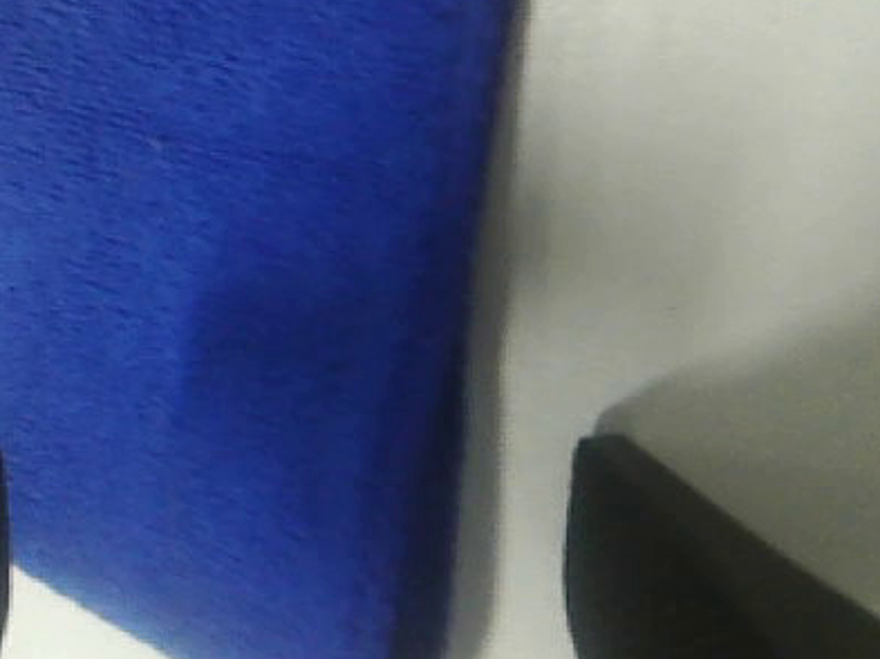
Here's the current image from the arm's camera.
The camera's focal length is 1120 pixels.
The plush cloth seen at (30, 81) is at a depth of 13.5 centimeters.
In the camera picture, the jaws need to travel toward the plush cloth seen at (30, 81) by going up.
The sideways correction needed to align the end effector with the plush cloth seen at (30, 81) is 3.0 centimeters to the left.
